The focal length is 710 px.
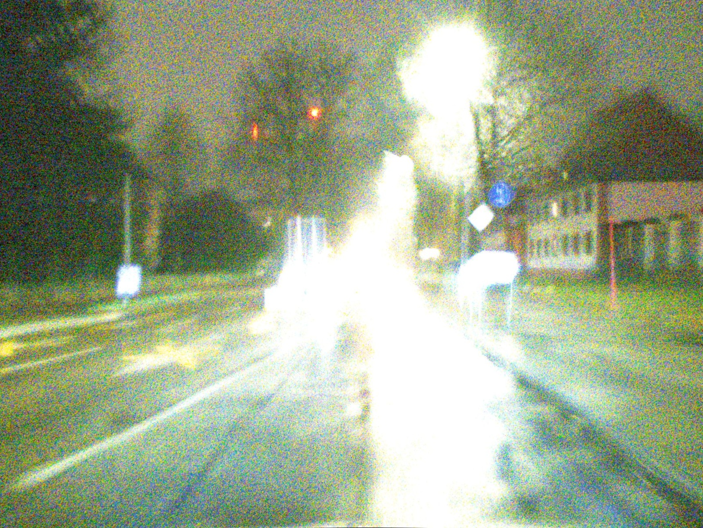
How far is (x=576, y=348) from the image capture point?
41.4ft

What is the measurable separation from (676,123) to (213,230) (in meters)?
35.6

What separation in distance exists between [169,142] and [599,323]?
43.2 m

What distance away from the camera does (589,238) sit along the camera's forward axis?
2017 inches

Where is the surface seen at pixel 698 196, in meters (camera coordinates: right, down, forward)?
(23.72, -4.38, 48.00)

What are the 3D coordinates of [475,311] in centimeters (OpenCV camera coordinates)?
(361, 132, 2057)

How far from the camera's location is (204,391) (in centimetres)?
868

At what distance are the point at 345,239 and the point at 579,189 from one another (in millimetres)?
33413

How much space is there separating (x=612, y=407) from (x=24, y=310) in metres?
18.9

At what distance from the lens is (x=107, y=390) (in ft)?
28.4

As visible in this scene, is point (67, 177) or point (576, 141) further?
point (67, 177)

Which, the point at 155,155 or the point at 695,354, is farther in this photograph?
the point at 155,155

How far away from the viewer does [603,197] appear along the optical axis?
47701 mm

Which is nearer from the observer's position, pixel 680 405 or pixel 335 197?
pixel 680 405

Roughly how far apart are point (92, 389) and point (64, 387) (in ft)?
1.47

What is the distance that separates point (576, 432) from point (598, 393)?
68.6 inches

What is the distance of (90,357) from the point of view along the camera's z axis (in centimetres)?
1160

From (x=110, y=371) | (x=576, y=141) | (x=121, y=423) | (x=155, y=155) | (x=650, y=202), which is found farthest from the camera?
(x=155, y=155)

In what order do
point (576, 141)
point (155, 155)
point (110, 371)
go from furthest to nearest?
point (155, 155) > point (576, 141) > point (110, 371)

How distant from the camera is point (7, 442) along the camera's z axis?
20.1ft

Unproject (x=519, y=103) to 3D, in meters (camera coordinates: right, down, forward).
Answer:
(4.84, -4.39, 20.33)

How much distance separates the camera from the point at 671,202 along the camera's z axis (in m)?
48.1

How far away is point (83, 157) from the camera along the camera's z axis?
2973cm
